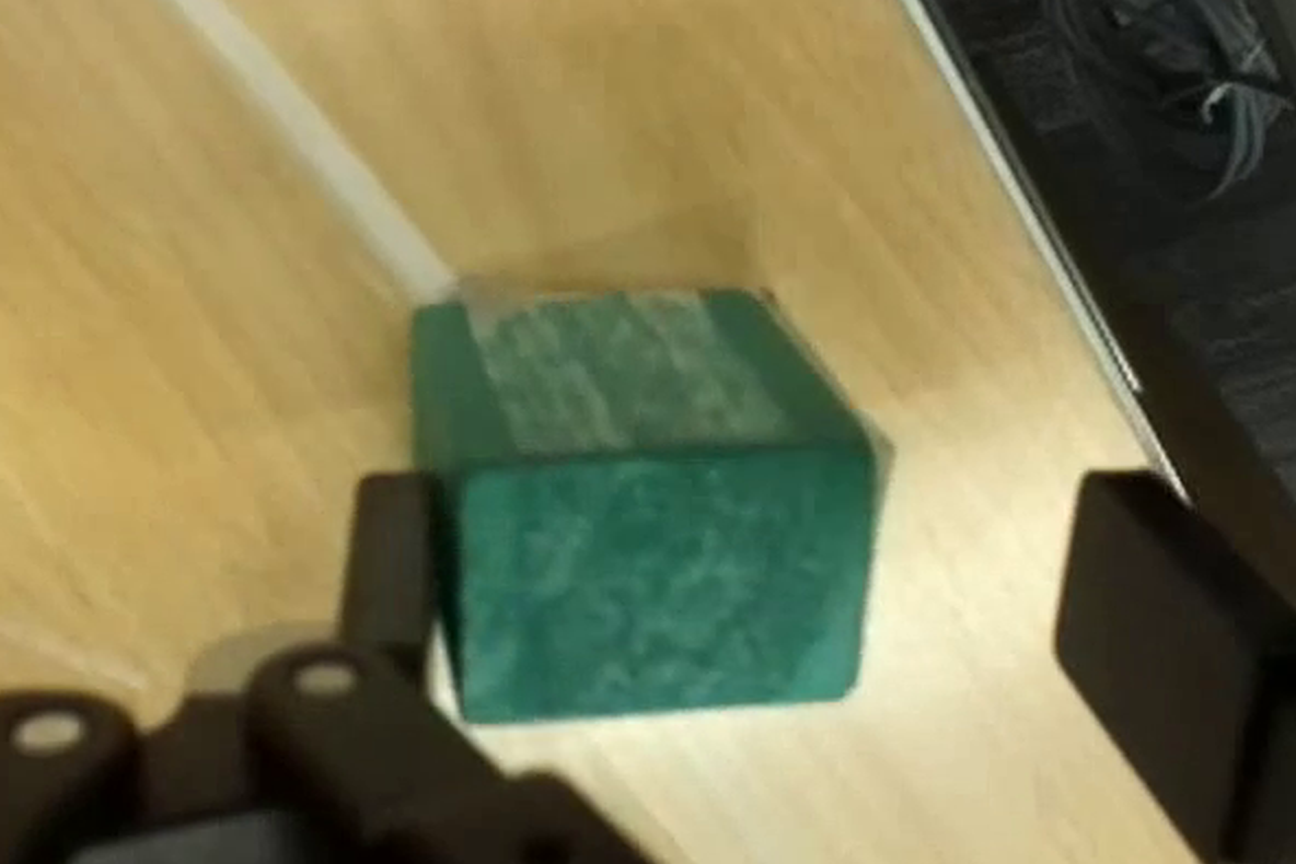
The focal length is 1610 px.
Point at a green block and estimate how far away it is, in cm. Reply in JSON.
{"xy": [653, 587], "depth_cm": 14.7}
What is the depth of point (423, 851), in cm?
9.2
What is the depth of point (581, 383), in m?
0.154
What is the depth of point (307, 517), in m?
0.182
